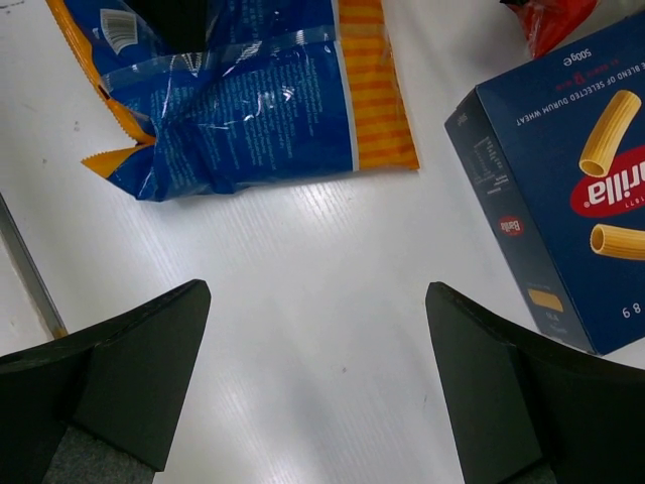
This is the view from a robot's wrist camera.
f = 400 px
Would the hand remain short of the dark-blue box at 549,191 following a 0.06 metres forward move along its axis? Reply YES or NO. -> YES
